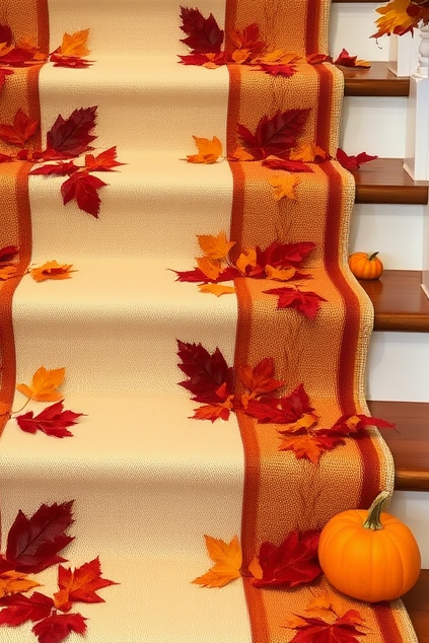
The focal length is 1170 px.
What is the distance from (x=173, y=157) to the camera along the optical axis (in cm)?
225

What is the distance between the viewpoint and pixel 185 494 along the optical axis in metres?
1.84

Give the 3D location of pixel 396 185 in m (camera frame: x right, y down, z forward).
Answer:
(0.33, -0.25, 2.16)

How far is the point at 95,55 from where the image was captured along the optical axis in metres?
2.38

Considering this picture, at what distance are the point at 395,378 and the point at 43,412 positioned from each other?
60 cm

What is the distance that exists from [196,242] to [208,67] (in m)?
0.40

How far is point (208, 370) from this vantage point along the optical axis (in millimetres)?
1988

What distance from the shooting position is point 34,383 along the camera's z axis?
6.44ft

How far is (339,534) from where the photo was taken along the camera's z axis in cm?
177

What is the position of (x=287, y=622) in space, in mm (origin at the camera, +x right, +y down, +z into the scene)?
(99, 416, 1739)

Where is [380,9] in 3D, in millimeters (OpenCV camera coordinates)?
(283, -527, 1967)

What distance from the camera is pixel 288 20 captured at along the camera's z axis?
2.40 metres

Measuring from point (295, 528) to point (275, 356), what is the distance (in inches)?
11.6

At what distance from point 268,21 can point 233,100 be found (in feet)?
0.81

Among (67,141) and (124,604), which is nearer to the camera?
(124,604)

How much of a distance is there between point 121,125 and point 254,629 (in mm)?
1004

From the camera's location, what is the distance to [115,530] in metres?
1.86

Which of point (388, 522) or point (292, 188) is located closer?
point (388, 522)

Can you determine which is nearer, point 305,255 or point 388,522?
point 388,522

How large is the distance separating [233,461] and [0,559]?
0.38m

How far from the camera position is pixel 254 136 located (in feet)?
7.39
